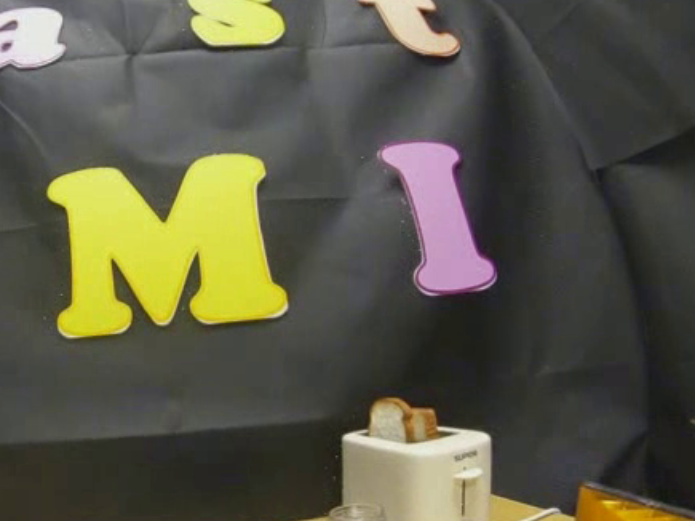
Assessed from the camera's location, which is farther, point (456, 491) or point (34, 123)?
point (34, 123)

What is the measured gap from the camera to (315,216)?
0.819 m

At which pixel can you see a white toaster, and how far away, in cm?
(419, 493), 48.4 cm

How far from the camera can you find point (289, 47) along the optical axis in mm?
964

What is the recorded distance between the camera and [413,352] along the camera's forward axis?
0.784 meters

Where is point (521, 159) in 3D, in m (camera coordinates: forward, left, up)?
(0.946, -0.357, 0.229)

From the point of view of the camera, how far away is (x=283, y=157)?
0.848 m

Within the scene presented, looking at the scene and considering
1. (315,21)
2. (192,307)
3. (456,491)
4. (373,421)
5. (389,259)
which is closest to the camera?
(456,491)

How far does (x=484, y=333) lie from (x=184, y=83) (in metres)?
0.702

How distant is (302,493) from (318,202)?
507 mm

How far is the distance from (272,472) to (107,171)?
0.586 m

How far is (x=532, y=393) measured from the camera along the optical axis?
813mm

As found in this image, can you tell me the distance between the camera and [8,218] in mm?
674

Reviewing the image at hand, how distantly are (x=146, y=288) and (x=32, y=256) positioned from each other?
18.9 centimetres

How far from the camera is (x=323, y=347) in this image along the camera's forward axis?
29.20 inches

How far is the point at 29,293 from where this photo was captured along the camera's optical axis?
2.100 feet

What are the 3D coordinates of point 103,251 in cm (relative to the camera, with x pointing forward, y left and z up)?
(69.7, 35.8, 2.2)

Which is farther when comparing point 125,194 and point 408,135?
point 408,135
